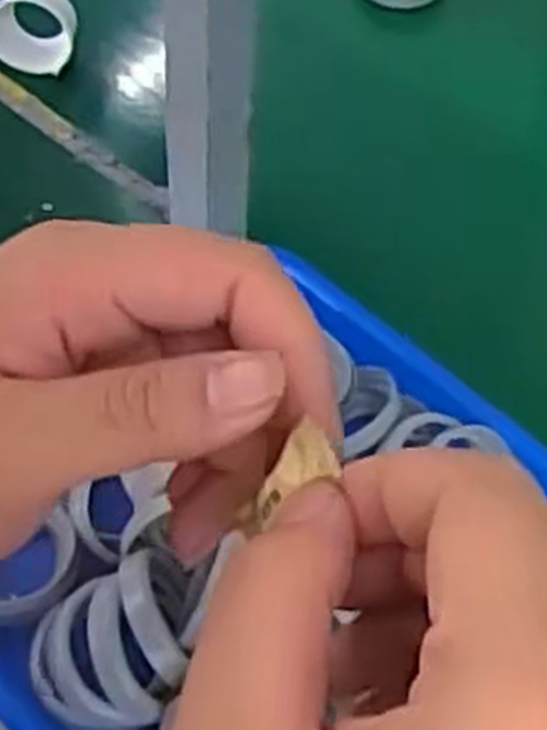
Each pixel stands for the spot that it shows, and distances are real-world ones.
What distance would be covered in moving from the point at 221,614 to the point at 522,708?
0.062m

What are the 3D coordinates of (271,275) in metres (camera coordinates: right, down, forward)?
(-0.001, -0.020, 0.257)

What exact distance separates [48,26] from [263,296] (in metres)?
0.555

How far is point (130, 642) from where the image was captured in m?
0.473

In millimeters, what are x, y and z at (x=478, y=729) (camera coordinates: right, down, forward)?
(30, 53, 181)

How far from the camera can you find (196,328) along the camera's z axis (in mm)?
267

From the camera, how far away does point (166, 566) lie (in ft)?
1.668

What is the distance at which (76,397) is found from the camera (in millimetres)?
252

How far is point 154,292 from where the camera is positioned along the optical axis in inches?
10.19

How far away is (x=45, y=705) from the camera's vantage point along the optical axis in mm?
489

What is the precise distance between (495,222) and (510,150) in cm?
5.0

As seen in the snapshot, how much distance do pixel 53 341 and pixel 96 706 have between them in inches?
10.23

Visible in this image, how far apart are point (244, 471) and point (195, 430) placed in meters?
0.045

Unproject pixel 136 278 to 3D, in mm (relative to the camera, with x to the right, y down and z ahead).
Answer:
(-30, -19, 257)

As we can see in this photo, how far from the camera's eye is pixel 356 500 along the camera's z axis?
23.9 centimetres

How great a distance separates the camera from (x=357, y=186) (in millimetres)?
781

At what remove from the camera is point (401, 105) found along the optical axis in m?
0.791
